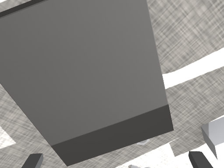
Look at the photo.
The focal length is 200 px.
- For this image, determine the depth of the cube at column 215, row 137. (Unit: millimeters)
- 287mm.
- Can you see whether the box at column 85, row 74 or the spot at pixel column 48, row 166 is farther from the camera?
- I think the spot at pixel column 48, row 166.
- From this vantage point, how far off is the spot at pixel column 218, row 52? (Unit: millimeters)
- 240mm from the camera.
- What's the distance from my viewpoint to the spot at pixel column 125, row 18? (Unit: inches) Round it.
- I'd estimate 7in.
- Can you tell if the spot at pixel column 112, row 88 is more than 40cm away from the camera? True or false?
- false
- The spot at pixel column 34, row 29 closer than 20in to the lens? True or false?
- true
